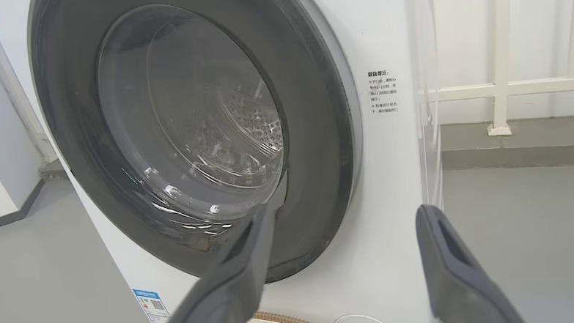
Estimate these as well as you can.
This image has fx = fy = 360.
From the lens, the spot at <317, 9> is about 0.336 m away.
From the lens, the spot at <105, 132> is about 0.539 m away.
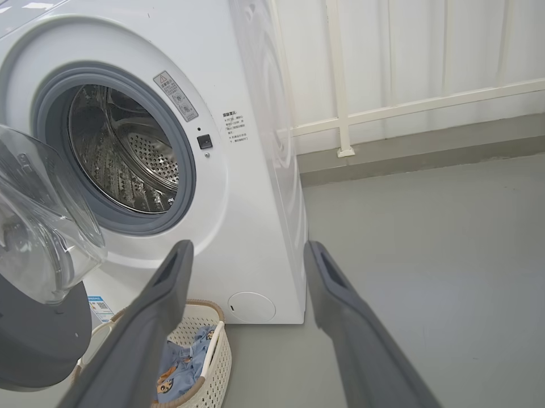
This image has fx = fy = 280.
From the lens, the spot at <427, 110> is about 1.148 m away.
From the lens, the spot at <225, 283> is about 0.564 m away.
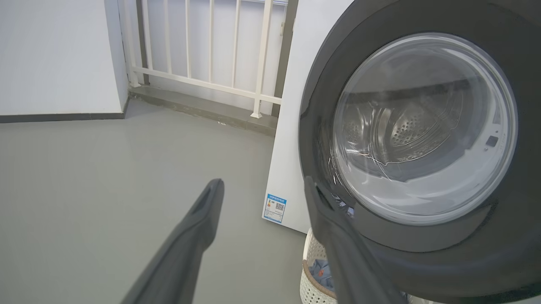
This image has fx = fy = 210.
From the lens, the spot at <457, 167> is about 0.463 m away.
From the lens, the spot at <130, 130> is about 1.194 m away.
